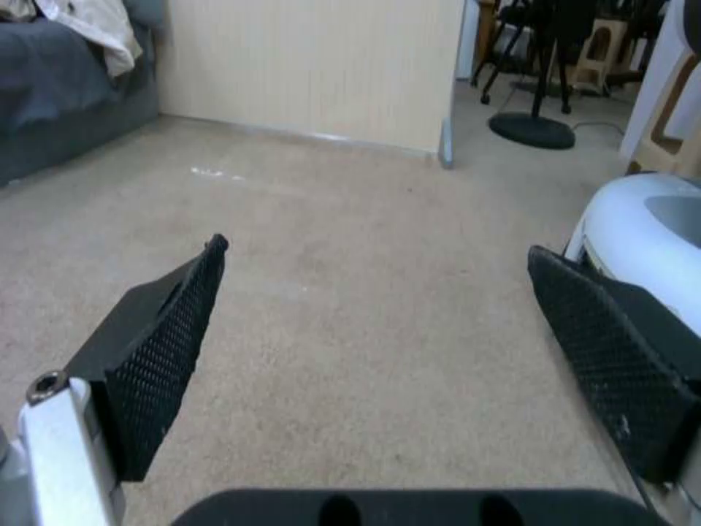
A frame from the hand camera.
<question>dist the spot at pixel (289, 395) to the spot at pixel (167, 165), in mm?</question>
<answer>855mm</answer>
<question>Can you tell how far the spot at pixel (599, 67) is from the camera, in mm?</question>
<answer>2900mm</answer>
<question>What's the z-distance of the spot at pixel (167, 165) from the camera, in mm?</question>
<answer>1112mm</answer>
